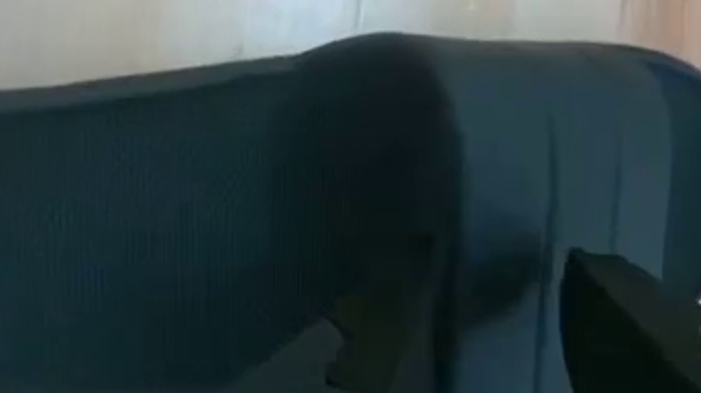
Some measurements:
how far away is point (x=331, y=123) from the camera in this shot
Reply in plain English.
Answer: About 12.7cm from the camera.
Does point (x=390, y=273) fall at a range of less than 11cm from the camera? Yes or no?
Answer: yes
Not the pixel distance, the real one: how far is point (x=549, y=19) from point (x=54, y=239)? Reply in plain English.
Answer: I get 13.1cm.
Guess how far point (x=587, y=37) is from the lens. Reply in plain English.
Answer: I'd say 18.2cm.
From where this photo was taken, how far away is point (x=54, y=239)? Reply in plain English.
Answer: Approximately 12.1cm.
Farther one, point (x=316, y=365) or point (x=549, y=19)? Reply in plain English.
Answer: Looks like point (x=549, y=19).
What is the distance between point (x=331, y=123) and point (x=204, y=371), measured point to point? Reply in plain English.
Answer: Somewhere around 5.3cm.
